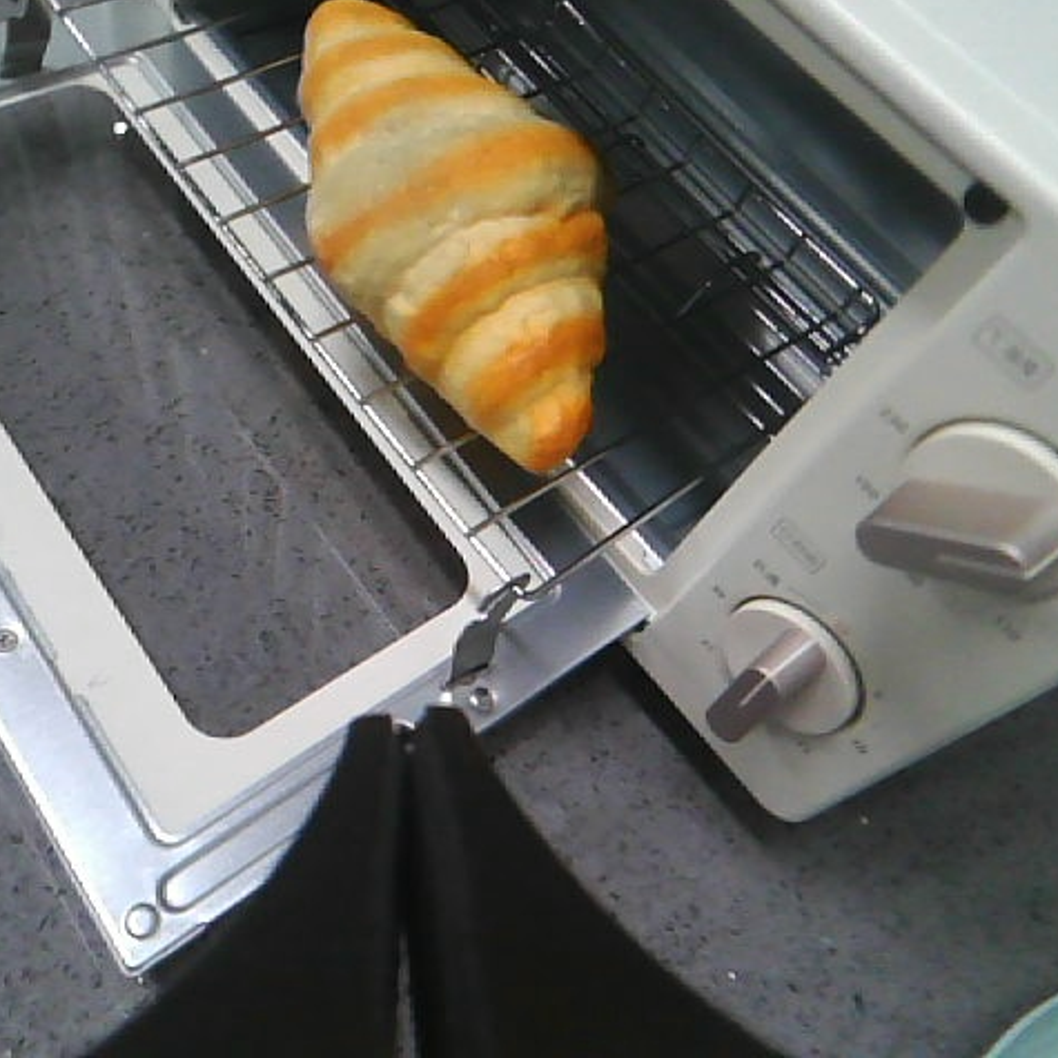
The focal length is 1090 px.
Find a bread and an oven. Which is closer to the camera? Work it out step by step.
Bread: pixel (451, 217), depth ≈ 26.4 cm
Oven: pixel (834, 506), depth ≈ 23.3 cm
Compare the depths: 23.3 < 26.4
Closer to the camera: oven
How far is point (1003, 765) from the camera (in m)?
0.362
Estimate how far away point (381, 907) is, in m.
0.077
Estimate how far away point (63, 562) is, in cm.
28.4
